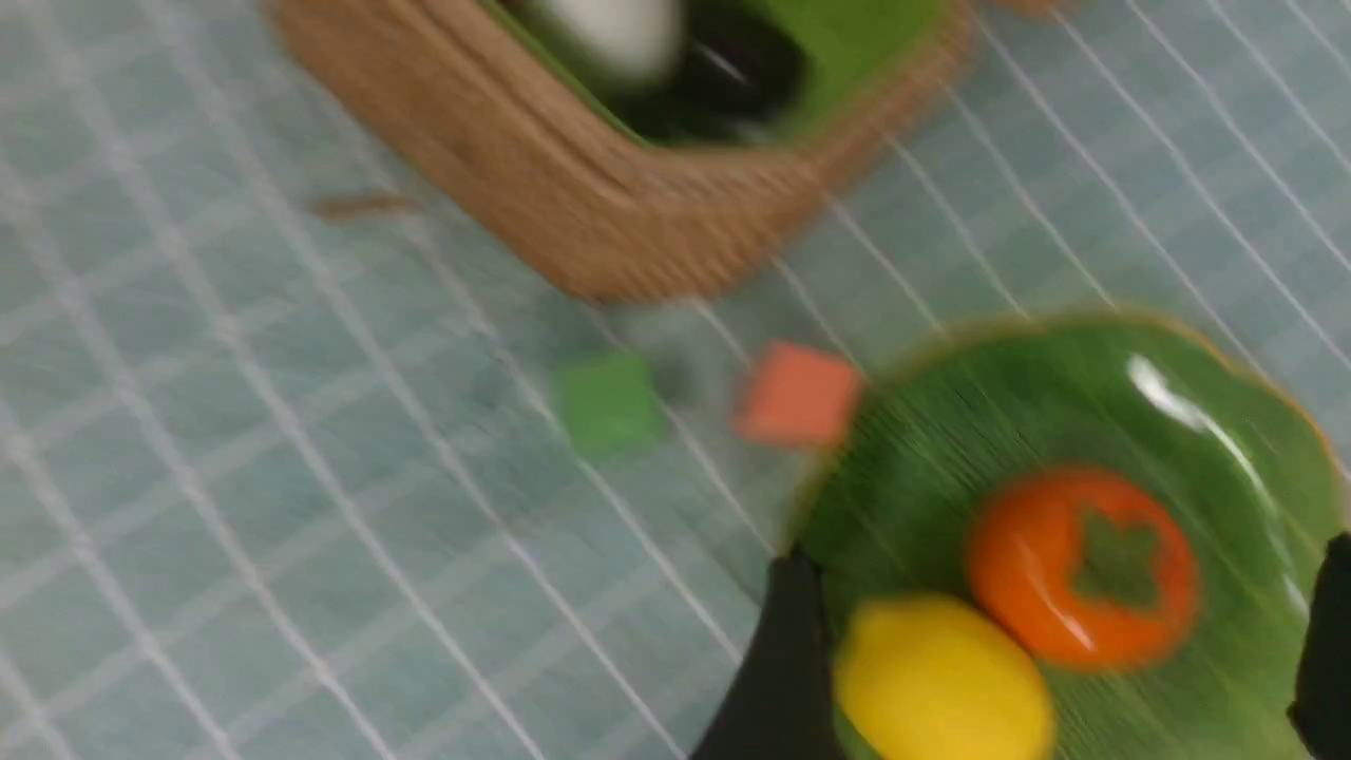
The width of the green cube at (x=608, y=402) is 4.0 cm.
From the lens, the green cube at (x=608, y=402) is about 36.7 cm away.
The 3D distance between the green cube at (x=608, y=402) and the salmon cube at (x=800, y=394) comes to 7.6 cm.
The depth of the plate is 41.3 cm.
